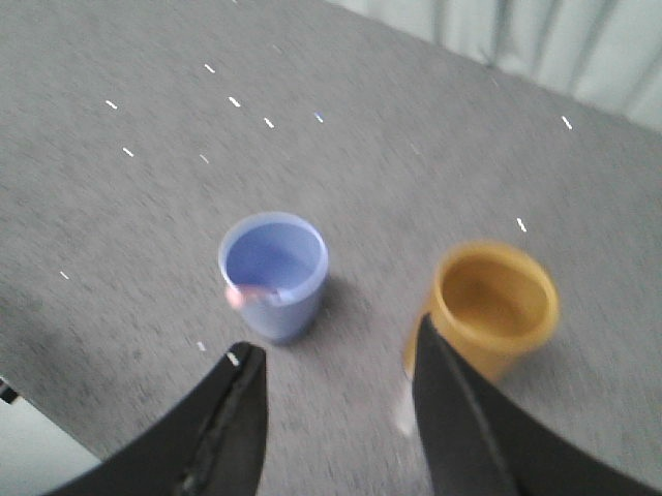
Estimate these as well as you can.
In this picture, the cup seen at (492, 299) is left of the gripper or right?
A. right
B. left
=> A.
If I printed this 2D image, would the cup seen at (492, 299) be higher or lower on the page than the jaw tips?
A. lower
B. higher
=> B.
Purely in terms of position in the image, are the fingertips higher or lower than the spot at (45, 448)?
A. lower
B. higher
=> B.
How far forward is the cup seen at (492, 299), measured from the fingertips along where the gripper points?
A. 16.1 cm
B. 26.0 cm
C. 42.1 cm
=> B.
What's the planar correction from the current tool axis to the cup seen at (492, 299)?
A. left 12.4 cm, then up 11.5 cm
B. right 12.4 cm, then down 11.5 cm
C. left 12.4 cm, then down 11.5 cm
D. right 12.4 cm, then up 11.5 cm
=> B.
